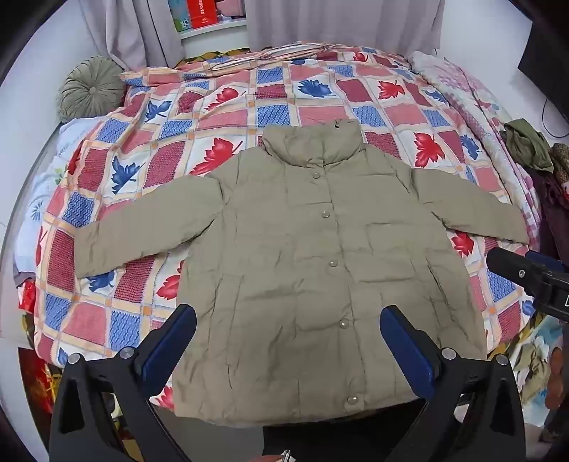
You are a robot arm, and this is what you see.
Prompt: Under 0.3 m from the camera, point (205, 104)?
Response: No

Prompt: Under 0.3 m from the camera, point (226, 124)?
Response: No

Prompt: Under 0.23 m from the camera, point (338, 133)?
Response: No

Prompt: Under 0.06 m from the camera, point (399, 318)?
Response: No

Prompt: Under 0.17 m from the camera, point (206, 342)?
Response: No

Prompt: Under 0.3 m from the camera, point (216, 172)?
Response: No

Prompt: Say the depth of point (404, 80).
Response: 0.607 m

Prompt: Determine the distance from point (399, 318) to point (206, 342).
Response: 0.316 m

